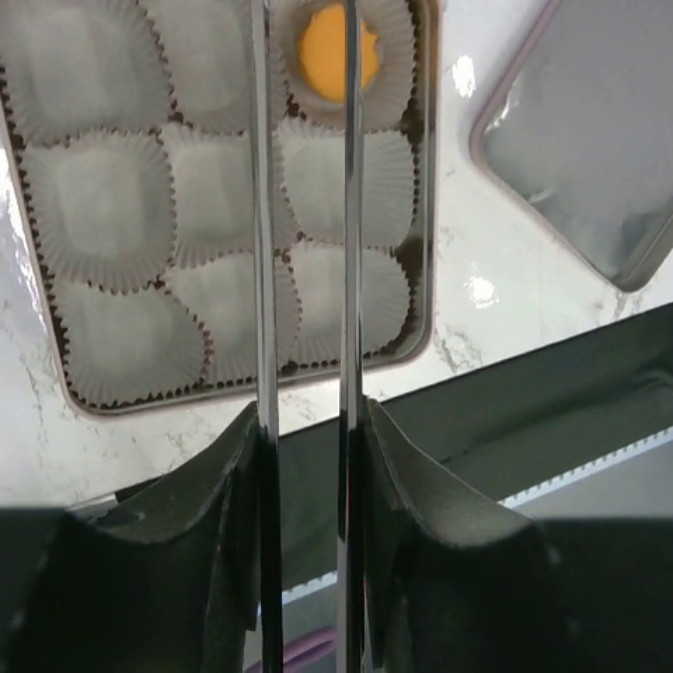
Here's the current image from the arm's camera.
How far must the arm move sideways so the gripper is aligned with the metal tray at pixel 620,115? A rough figure will do.
Right: 196 millimetres
Looking down the gripper's axis, how far ahead of the tips is the metal tray at pixel 620,115? A rough figure will do.
251 millimetres
